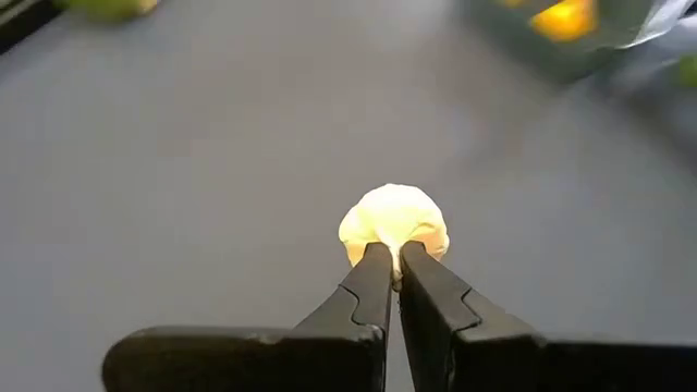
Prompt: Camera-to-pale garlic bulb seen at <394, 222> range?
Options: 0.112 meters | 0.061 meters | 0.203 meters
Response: 0.112 meters

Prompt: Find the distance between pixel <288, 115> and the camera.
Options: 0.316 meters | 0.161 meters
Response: 0.316 meters

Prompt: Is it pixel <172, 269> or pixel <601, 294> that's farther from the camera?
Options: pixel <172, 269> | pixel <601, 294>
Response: pixel <601, 294>

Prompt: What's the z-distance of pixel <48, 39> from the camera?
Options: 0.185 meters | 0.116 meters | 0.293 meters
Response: 0.293 meters

